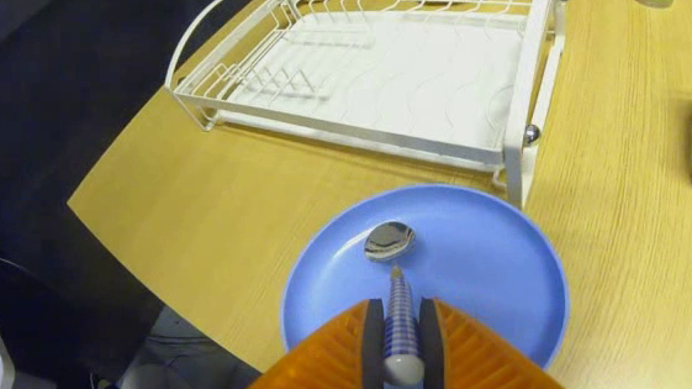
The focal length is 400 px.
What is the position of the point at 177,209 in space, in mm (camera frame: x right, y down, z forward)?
(-197, 24, 443)

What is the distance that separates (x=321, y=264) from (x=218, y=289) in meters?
0.13

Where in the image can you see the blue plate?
(489, 267)

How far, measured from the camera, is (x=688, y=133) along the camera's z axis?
259mm

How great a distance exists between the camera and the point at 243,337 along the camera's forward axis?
1.050ft

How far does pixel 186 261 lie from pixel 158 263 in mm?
45

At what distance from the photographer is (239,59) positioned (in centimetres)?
56.8

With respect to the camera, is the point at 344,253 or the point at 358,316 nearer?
the point at 358,316

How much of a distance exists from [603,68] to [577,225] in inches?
8.20

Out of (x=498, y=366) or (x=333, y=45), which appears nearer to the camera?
(x=498, y=366)

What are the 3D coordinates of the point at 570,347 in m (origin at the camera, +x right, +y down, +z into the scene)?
(0.144, 0.125, 0.224)

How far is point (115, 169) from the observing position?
546 millimetres

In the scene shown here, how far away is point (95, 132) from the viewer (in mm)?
841

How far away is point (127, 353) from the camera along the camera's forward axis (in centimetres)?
124.5

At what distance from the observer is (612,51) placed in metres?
0.34

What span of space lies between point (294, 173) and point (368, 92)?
12.8 cm

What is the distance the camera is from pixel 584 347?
220mm

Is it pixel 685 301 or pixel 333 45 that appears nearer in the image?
pixel 685 301
